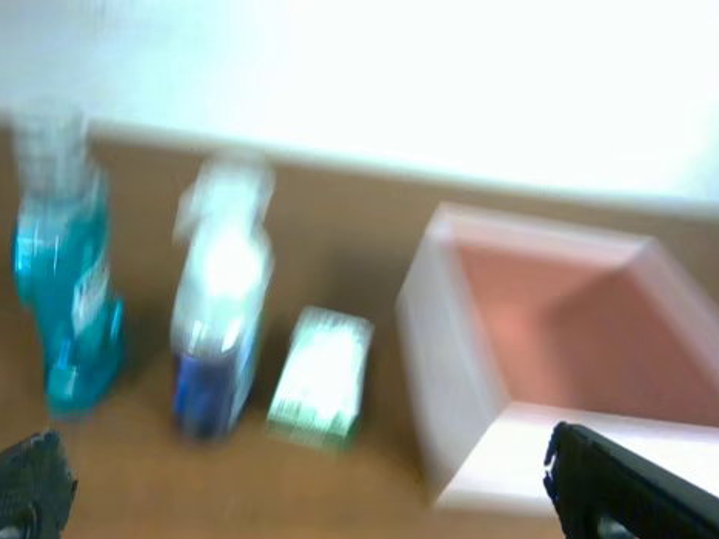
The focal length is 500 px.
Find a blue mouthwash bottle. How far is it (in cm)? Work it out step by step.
Location: (62, 222)
Edge pixels: (14, 263), (106, 252)
Apparent size = sqrt((106 - 14)^2 + (263 - 252)^2) = 93 px
Actual size: about 4.4 cm
Distance = focal length * actual size / apparent size = 500 * 4.4 / 93 = 23.7 cm
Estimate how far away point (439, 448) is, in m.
0.321
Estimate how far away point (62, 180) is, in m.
0.233
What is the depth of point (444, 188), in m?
0.647
